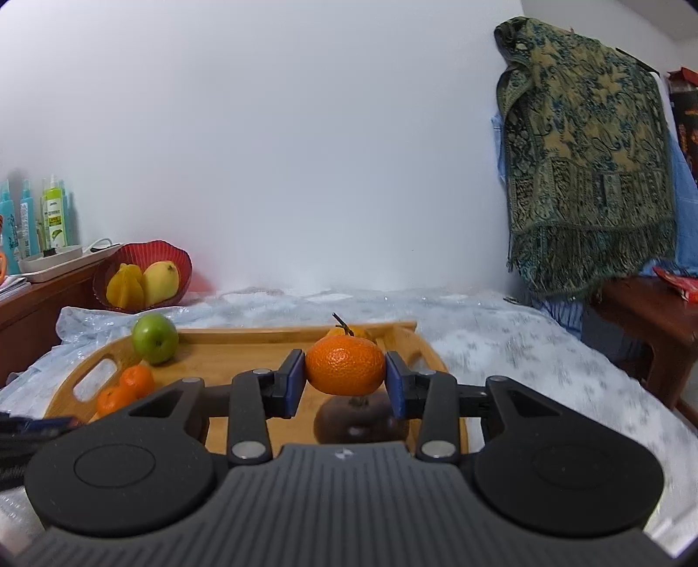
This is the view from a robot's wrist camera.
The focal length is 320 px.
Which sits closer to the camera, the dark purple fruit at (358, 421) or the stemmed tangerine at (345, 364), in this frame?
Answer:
stemmed tangerine
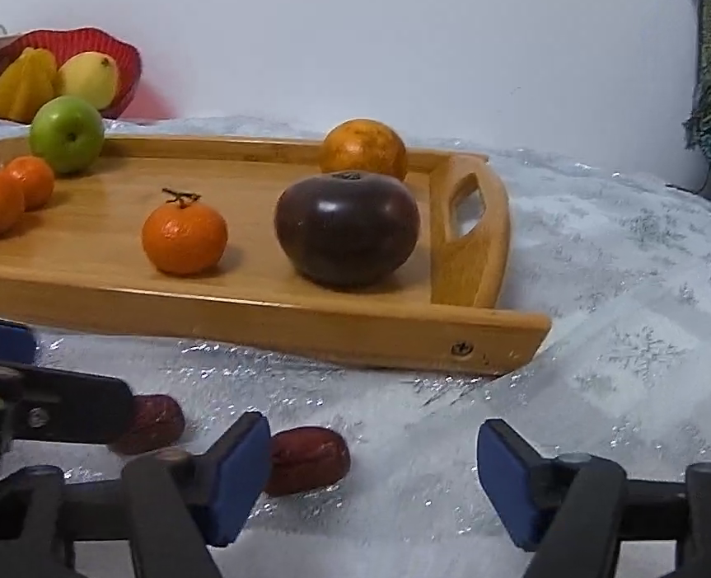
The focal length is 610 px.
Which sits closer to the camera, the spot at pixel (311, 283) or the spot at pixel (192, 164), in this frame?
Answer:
spot at pixel (311, 283)
